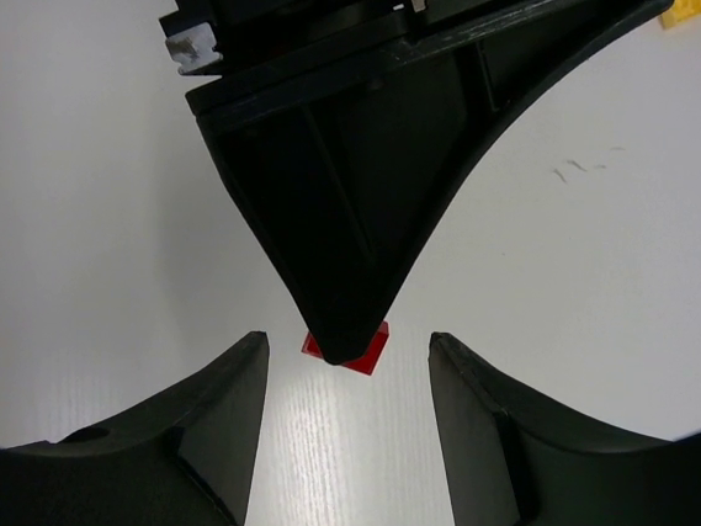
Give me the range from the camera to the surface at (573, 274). approximately 370 millimeters
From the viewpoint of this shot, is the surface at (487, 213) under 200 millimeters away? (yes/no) no
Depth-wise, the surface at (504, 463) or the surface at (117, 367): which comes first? the surface at (504, 463)
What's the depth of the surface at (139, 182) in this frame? approximately 324 millimeters
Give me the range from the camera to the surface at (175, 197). approximately 328 millimeters
